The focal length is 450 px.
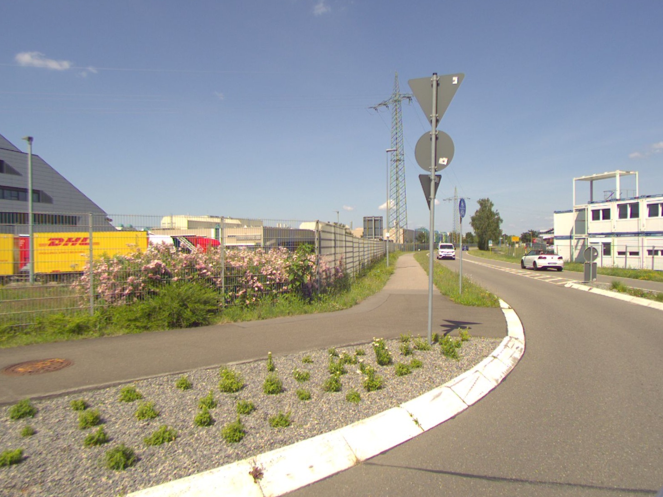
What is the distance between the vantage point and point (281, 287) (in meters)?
10.6

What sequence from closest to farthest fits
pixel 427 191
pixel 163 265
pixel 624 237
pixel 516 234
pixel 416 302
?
pixel 427 191
pixel 163 265
pixel 416 302
pixel 624 237
pixel 516 234

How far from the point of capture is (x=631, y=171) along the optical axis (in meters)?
41.7

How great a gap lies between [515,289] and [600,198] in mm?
27797

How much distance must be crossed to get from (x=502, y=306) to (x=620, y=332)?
11.3 ft

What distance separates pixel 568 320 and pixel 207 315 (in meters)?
7.35

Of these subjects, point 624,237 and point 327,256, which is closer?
point 327,256

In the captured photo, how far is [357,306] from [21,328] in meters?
6.77

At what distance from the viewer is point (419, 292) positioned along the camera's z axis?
591 inches

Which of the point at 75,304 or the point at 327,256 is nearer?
the point at 75,304

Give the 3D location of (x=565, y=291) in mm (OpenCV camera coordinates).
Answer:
(7807, 1397, 15075)

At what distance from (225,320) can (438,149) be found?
494cm

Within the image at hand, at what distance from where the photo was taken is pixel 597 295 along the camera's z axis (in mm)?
14312

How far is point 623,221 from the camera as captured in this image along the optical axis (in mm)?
36209

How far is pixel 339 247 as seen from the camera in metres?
14.5

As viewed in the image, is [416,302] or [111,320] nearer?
[111,320]

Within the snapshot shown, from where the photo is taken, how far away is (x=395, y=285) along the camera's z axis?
60.8ft

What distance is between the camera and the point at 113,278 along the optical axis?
8.73 m

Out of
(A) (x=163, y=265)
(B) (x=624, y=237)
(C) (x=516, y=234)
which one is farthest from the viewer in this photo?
(C) (x=516, y=234)

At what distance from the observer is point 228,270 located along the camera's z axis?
9875 millimetres

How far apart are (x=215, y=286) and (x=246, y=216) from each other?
1.58 m

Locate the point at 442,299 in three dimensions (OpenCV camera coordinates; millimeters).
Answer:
(3141, 1403, 12807)

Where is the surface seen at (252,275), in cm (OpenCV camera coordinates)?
(-184, 59, 1039)
